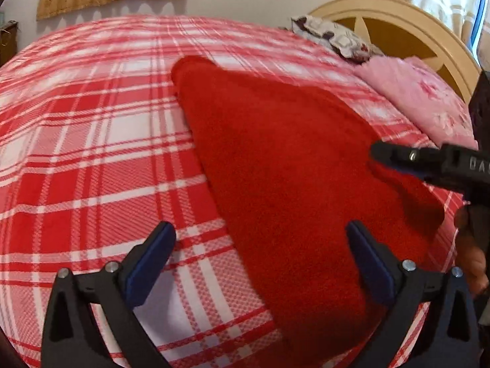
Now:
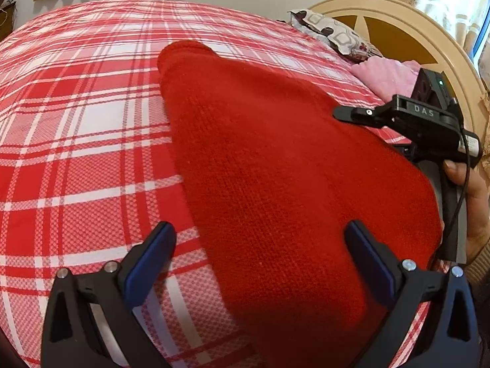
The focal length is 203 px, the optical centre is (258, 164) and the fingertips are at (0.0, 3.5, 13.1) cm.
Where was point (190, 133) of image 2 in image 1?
[211, 139]
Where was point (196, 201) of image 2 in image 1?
[221, 196]
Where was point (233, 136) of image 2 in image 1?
[249, 141]
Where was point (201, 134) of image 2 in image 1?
[221, 140]
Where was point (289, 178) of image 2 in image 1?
[300, 179]
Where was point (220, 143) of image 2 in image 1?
[240, 145]
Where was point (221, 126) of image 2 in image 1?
[238, 133]
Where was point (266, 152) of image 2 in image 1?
[279, 155]
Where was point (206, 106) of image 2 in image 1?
[223, 115]
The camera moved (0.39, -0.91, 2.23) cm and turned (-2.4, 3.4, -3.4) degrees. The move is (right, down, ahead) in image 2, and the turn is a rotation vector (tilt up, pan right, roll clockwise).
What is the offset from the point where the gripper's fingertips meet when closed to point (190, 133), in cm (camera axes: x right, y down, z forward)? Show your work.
Same point in image 1: (211, 139)
Lens distortion: too large to triangulate
Depth by eye ≈ 12.7 cm
Right of the camera ≈ -4.5 cm
Down from the camera ≈ -2.0 cm
Offset = (right, down, depth) − fingertips = (-4.5, -2.0, 12.7) − (0.0, 3.5, 13.1) = (-4.5, -5.5, -0.4) cm
Between the fingers? no
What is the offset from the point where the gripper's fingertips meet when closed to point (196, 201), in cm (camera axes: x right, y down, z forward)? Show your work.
Same point in image 1: (221, 196)
Lens distortion: too large to triangulate
Depth by eye ≈ 11.6 cm
Right of the camera ≈ -3.7 cm
Down from the camera ≈ 2.2 cm
Offset = (right, down, depth) − fingertips = (-3.7, 2.2, 11.6) − (0.0, 3.5, 13.1) = (-3.7, -1.3, -1.5) cm
Between the fingers? maybe
